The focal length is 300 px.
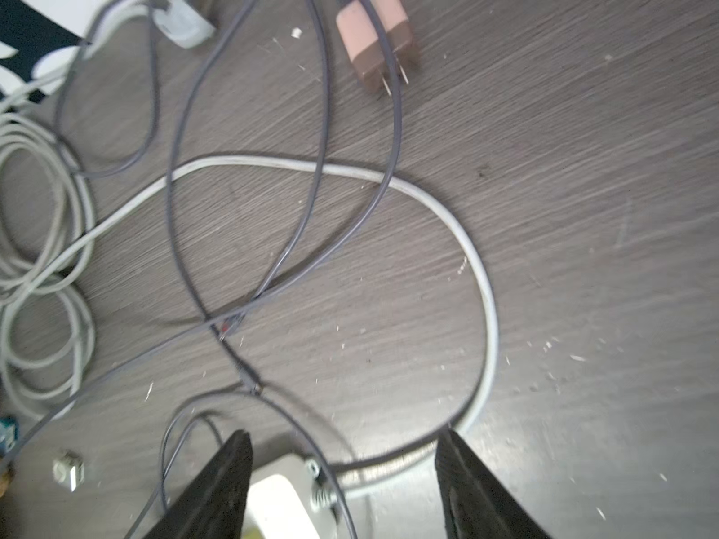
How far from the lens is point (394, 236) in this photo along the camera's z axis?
0.23 metres

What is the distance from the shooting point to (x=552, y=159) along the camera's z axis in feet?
0.64

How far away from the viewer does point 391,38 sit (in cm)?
19.5

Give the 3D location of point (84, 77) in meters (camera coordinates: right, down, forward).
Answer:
(-0.293, -0.190, 0.312)

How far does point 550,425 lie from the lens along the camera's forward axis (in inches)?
8.16

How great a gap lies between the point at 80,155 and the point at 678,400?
54.8 centimetres

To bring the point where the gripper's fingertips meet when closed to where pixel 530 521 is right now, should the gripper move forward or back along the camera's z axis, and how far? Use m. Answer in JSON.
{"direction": "back", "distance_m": 0.034}

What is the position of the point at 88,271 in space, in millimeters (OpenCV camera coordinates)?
(-308, 3, 332)

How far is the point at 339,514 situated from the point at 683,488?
0.24 meters

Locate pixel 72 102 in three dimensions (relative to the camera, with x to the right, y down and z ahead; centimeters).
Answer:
(-31.4, -17.1, 32.0)

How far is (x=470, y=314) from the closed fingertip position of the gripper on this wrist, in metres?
0.15

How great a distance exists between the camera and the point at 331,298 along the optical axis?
24.7 cm

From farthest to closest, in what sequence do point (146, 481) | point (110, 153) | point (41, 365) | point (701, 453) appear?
point (41, 365)
point (146, 481)
point (110, 153)
point (701, 453)

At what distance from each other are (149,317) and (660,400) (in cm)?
42.1

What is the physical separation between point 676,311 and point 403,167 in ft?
0.60

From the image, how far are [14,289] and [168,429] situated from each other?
27.9 centimetres

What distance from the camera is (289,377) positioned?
0.27 metres

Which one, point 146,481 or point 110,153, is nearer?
point 110,153

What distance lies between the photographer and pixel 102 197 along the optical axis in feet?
1.04

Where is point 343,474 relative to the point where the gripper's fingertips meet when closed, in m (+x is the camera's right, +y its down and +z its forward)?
(-0.011, 0.113, 0.163)

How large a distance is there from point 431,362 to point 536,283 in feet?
0.29

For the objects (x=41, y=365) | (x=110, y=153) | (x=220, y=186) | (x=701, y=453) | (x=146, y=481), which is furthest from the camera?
(x=41, y=365)

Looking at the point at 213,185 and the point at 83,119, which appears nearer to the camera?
the point at 213,185

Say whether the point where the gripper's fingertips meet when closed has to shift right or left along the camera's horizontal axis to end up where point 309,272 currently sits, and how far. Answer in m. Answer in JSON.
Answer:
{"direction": "left", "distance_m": 0.039}

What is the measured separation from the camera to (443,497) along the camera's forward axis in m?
0.09

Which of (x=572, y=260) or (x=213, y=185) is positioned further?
(x=213, y=185)

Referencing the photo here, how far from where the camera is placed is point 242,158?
25.6 cm
